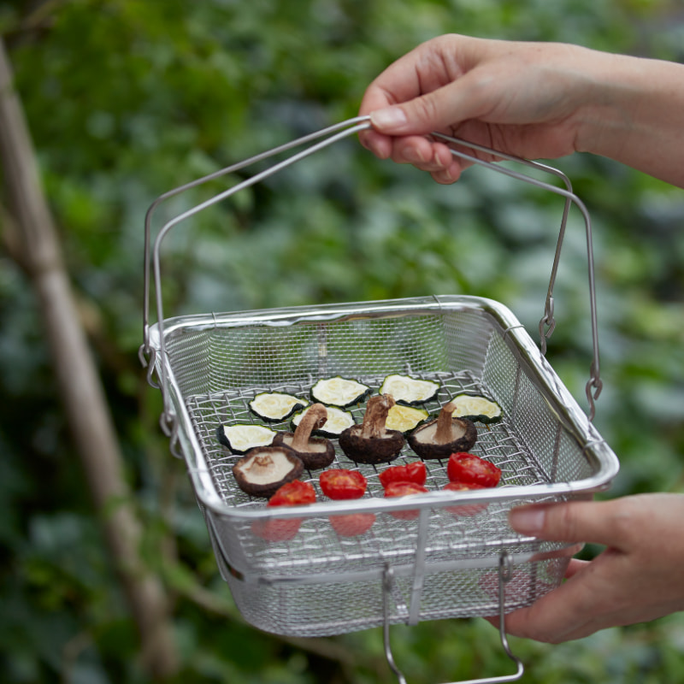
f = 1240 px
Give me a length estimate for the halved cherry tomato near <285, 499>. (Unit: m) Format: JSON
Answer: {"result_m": 0.033}
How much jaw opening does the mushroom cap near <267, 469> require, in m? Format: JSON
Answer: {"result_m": 0.034}
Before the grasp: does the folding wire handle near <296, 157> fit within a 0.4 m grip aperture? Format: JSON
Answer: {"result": true}
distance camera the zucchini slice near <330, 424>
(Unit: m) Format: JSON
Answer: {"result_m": 0.667}
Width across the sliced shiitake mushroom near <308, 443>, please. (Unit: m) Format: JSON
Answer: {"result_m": 0.029}
